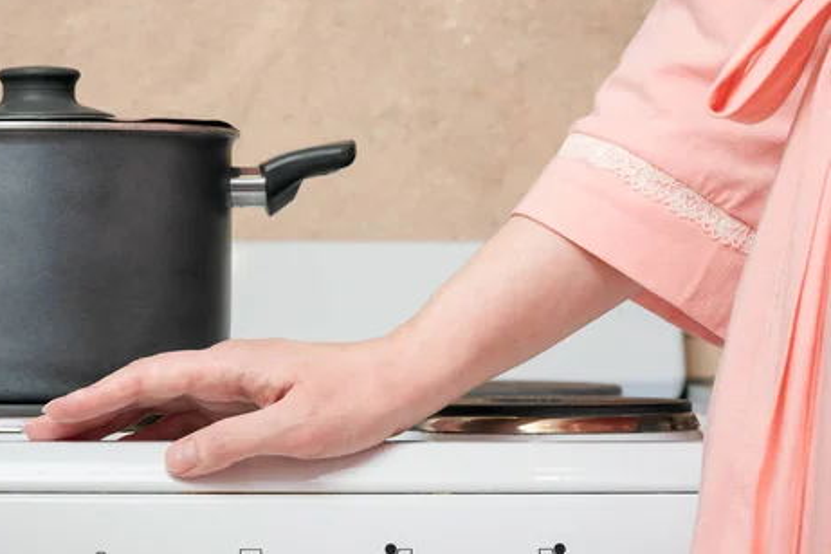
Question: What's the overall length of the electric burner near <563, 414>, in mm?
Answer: 147

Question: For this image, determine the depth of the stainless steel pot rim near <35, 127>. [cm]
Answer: 106.1

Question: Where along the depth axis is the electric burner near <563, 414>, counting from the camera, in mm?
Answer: 1100

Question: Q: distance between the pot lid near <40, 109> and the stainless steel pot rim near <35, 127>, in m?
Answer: 0.060

